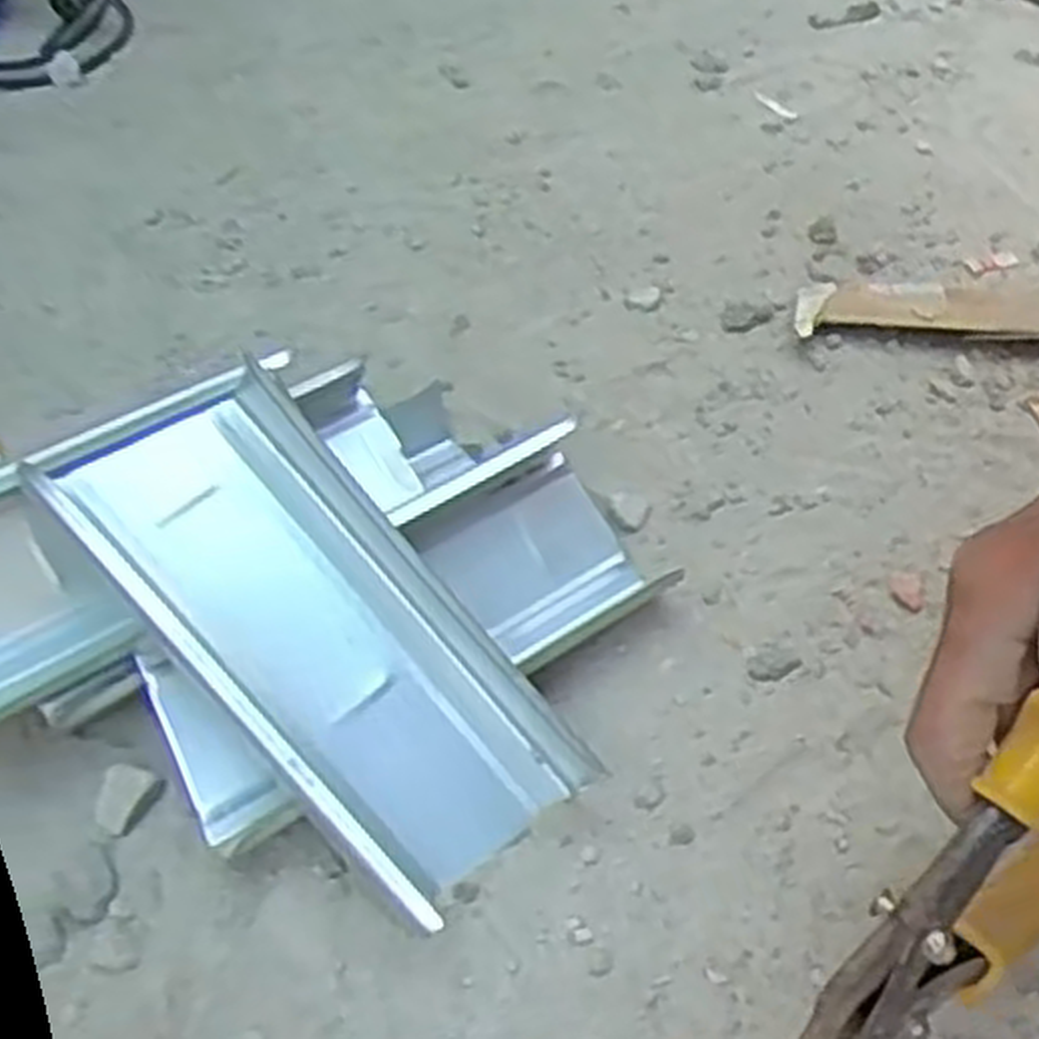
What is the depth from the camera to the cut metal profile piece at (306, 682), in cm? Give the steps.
Edge pixels: (132, 413), (507, 846)
Real size across the line of sight: about 19.5 cm
Size in the image = sqrt((507 - 132)^2 + (846 - 413)^2) = 573 px
Focal length: about 1270 px
Distance = focal length * real size / size in the image = 1270 * 19.5 / 573 = 43.2 cm
